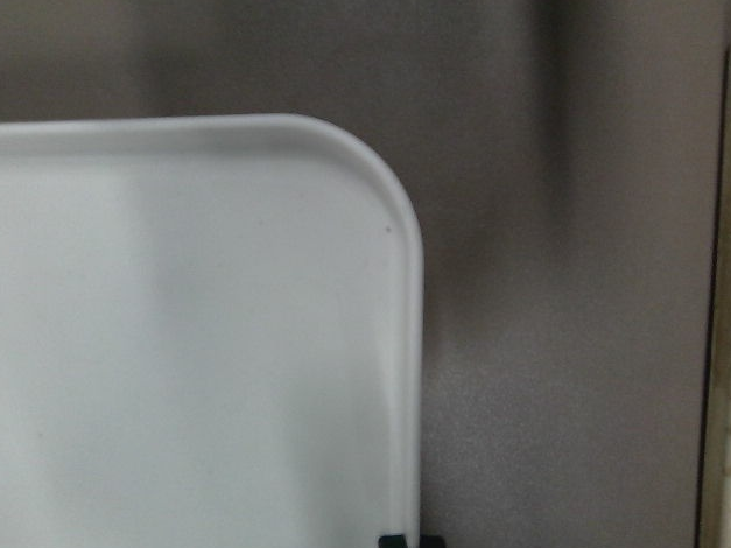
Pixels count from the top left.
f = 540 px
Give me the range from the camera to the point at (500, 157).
Roughly 178 mm.
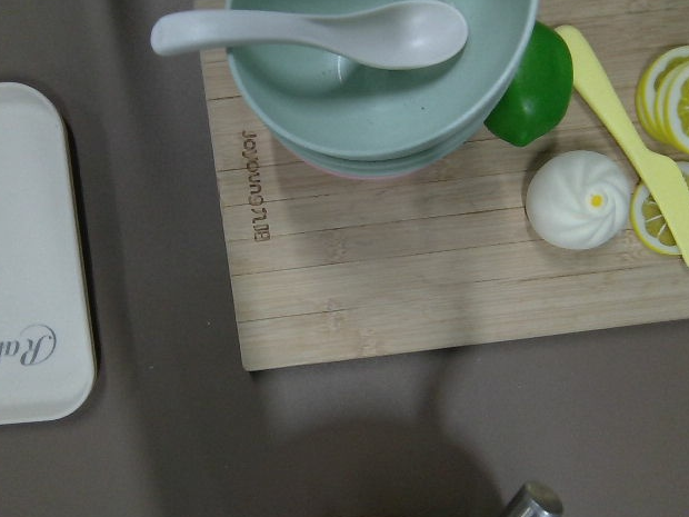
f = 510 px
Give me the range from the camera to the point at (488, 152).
Roughly 326 mm.
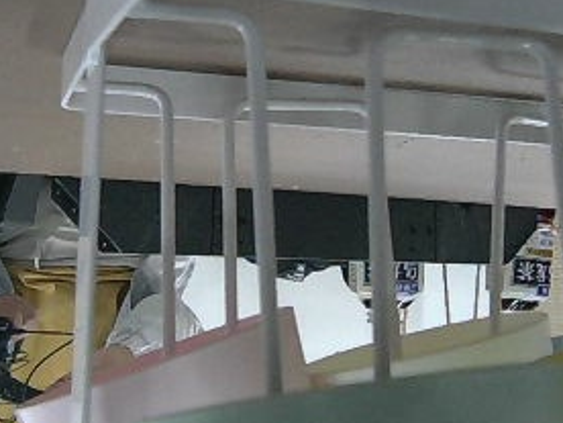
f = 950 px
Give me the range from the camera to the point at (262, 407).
Roughly 131 mm.
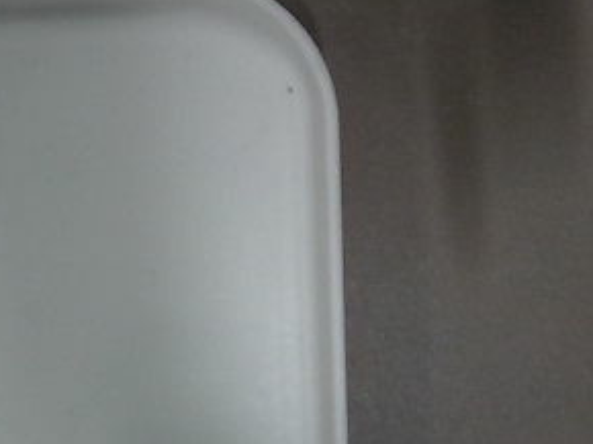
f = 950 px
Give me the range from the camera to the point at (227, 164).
Roughly 223 mm.
